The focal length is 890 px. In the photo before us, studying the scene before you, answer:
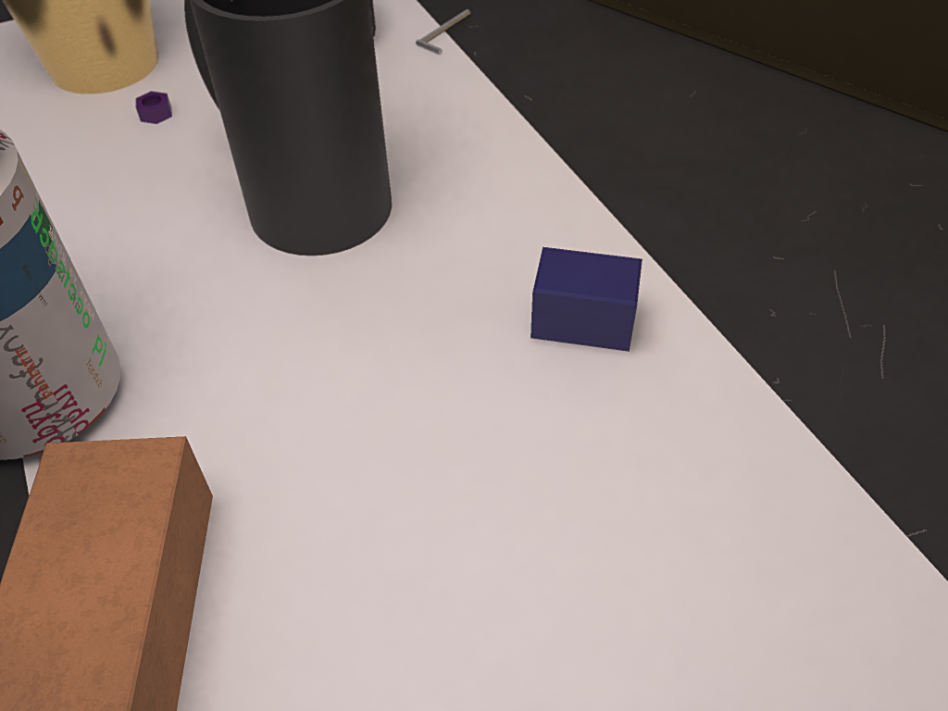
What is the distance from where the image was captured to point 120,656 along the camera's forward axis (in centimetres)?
23.3

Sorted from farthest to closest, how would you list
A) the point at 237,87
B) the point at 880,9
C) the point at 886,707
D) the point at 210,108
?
the point at 210,108
the point at 880,9
the point at 237,87
the point at 886,707

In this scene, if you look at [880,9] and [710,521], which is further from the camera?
[880,9]

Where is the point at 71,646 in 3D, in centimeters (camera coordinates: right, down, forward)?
(-10.7, 7.7, 23.5)

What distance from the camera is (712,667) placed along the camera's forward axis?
26.5 centimetres

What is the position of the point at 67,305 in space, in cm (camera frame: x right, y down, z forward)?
(-13.5, -1.6, 29.5)

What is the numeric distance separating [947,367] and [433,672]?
22.6 centimetres

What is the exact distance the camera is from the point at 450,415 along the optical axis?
0.33 meters

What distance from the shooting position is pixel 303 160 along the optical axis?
0.35 metres

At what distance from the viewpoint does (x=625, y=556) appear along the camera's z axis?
0.29 meters

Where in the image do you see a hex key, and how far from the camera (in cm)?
(439,31), 50.7 cm

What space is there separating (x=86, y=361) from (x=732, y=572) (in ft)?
0.76

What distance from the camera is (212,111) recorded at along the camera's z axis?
463 millimetres

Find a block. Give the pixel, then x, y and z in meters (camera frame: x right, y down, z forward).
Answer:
(585, 298), at (0.042, -0.021, 0.330)

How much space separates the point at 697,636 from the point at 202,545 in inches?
6.35

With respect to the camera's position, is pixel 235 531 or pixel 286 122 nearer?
pixel 235 531

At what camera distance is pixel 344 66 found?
0.33m

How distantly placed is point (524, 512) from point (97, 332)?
0.17 metres

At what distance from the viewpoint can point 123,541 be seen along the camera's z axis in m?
0.26
